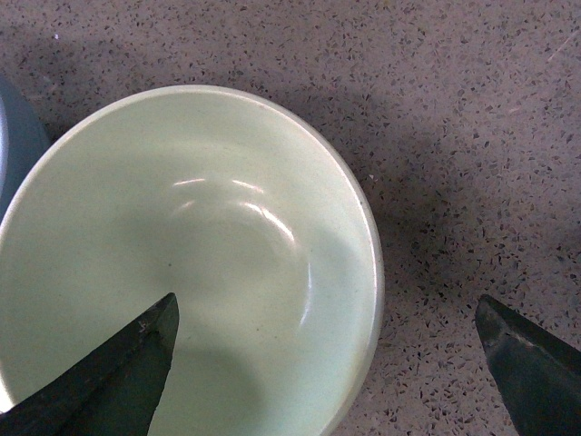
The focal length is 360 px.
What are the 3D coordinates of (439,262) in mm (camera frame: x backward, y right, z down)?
(-160, 66, 18)

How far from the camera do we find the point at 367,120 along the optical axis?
0.571 feet

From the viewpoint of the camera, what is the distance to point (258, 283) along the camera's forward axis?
167mm

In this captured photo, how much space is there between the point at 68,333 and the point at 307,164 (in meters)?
0.112

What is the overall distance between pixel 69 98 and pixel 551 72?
245mm

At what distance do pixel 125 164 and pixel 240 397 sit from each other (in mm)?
104

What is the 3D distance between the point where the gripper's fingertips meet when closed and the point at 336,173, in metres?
0.039

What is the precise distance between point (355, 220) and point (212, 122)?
63 mm

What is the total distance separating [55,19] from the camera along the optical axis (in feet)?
0.678

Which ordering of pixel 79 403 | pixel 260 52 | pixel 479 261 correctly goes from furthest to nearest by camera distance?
pixel 260 52, pixel 479 261, pixel 79 403

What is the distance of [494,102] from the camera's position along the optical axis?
167 mm

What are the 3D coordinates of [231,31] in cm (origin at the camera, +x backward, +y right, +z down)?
(-19.1, -3.2, -10.1)

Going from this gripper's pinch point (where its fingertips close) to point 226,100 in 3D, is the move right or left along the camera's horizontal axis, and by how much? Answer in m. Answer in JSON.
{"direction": "left", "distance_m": 0.029}

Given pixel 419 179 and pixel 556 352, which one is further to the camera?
pixel 419 179

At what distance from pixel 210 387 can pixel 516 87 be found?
7.57 inches

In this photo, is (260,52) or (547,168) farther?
(260,52)

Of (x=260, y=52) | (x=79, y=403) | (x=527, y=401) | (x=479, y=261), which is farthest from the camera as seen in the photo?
(x=260, y=52)

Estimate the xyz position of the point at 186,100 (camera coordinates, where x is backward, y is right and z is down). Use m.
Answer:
(-0.123, -0.036, -0.042)

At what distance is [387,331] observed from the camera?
0.520 feet

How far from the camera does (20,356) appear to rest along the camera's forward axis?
12.4 cm

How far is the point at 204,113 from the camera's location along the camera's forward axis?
5.00 inches

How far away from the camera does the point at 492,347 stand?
94 millimetres

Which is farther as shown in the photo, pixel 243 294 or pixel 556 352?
pixel 243 294

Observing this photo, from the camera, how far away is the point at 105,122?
0.125 m

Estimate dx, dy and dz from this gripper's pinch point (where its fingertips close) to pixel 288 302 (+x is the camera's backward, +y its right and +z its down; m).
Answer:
(-0.062, -0.009, 0.014)

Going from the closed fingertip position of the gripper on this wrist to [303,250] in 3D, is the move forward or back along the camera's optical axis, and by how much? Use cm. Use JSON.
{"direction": "forward", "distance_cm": 6.4}

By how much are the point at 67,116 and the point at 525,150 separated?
0.232 m
